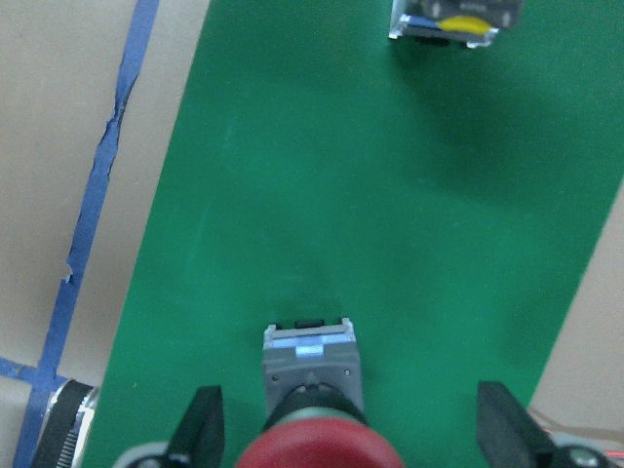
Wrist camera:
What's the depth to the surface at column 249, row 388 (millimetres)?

Around 163 mm.

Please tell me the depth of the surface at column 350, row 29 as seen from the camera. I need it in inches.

Around 6 in.

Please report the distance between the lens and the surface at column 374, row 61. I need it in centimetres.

Around 15 cm.

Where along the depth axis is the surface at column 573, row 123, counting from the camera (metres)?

Around 0.15 m.

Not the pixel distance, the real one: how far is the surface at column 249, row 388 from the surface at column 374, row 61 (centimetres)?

Around 12 cm.

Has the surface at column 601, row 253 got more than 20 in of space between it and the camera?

No.

